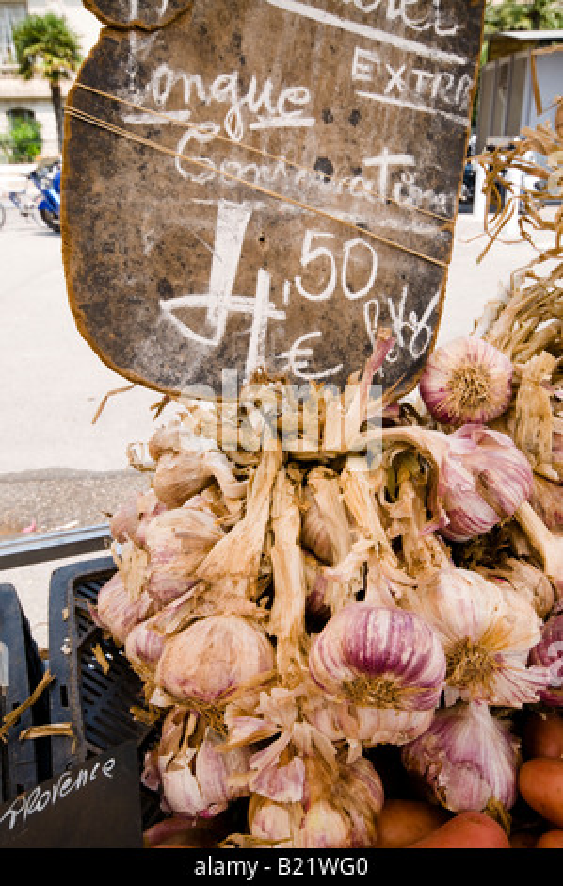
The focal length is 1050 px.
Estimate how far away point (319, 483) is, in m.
0.50
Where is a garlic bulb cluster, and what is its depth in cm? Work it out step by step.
Location: (482, 638)
Opposite edges: (435, 575), (531, 702)
Apparent size = √((531 - 435)² + (702 - 575)²) = 159 px
Real size ≈ 7.0 cm
Depth = focal length × real size / apparent size = 1050 × 7.0 / 159 = 46.2 cm
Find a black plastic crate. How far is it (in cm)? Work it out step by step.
Location: (89, 679)
Opposite edges: (68, 566), (144, 824)
Apparent size = √((144 - 68)² + (824 - 566)²) = 269 px
Real size ≈ 14.8 cm
Depth = focal length × real size / apparent size = 1050 × 14.8 / 269 = 57.8 cm
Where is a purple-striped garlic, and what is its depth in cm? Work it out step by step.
Location: (469, 475)
Opposite edges: (381, 428), (516, 511)
Apparent size = √((516 - 381)² + (511 - 428)²) = 158 px
Real size ≈ 7.6 cm
Depth = focal length × real size / apparent size = 1050 × 7.6 / 158 = 50.5 cm
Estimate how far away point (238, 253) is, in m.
0.53
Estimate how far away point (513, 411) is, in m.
0.57
